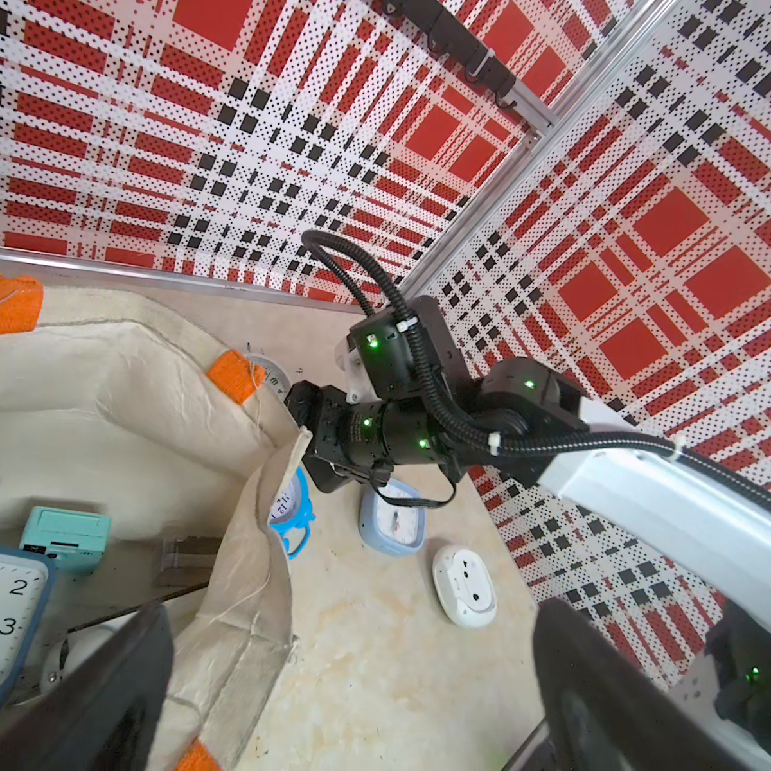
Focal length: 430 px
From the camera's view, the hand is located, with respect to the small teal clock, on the right.
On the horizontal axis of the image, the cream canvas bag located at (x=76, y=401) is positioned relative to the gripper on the left.
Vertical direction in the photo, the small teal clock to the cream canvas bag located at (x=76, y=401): up.
